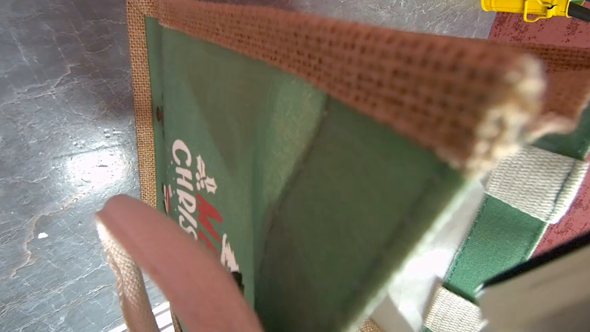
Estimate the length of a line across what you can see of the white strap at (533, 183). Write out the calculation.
Real span ≈ 3.7 cm
Opposite edges: (521, 211), (548, 151)
Apparent span = sqrt((548 - 521)^2 + (211 - 151)^2) = 66 px
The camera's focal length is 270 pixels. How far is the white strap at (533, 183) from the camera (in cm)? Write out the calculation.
Distance = focal length * real span / apparent span = 270 * 3.7 / 66 = 15.1 cm
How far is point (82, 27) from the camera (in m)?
0.19
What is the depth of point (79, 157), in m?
0.22
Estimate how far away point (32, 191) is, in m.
0.21
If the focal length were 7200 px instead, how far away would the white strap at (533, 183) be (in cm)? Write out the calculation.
Distance = focal length * real span / apparent span = 7200 * 3.7 / 66 = 403.6 cm
